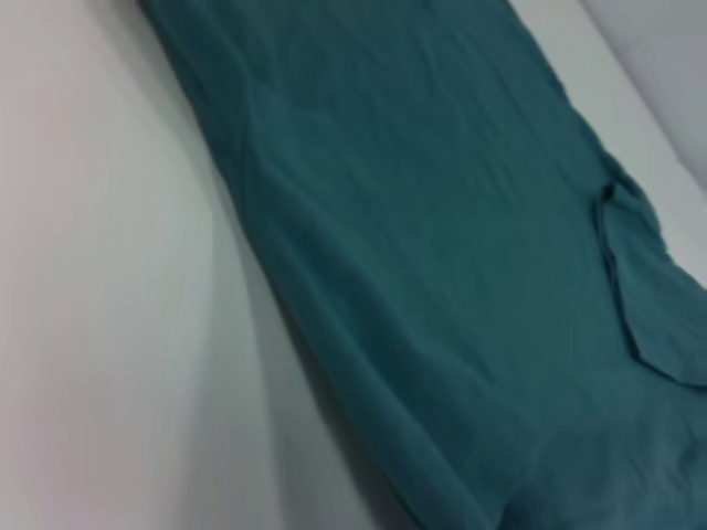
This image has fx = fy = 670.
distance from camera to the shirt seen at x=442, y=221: 37.8 cm
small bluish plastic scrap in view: no
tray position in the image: not in view
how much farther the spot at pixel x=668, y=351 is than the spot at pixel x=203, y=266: 23.2 cm
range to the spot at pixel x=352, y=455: 25.8 cm
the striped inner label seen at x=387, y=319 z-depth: striped inner label not visible
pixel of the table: x=98, y=276
